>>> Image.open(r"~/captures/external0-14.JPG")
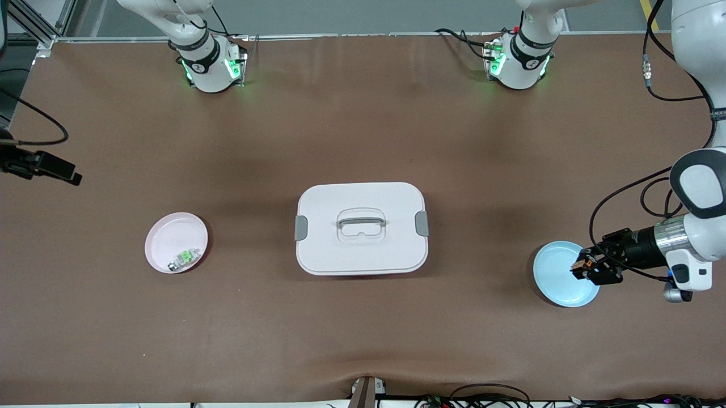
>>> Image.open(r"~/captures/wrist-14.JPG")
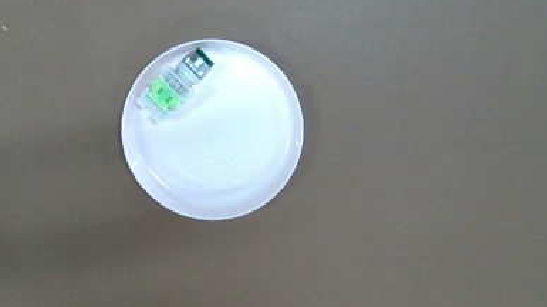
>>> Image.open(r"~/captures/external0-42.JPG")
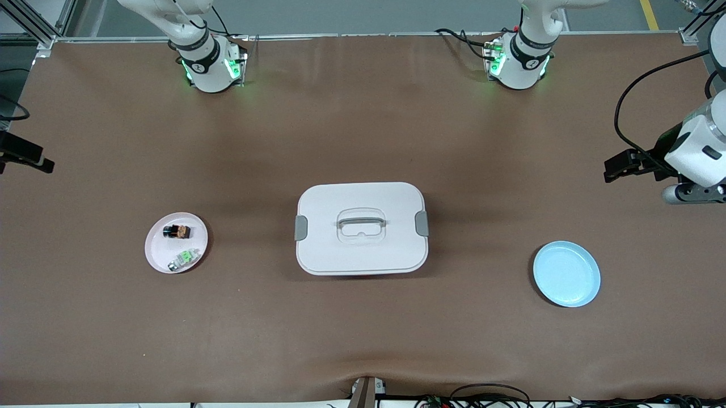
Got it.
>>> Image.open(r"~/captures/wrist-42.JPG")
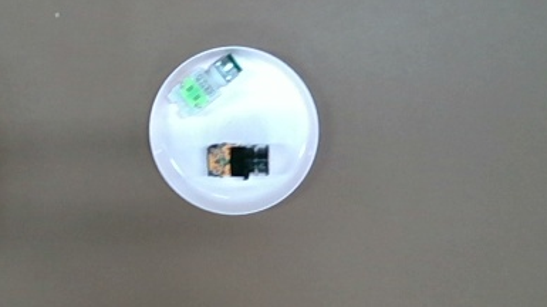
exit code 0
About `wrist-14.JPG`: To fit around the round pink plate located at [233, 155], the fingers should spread 18.6 centimeters.
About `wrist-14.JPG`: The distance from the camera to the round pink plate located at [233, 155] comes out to 57.4 centimeters.
